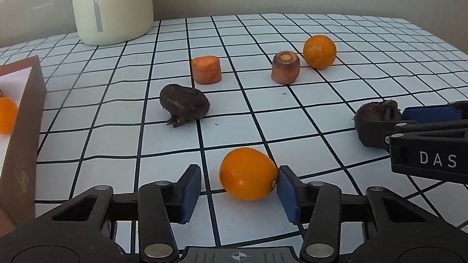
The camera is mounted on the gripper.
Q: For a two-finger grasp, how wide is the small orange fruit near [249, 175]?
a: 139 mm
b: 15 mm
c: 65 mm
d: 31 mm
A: d
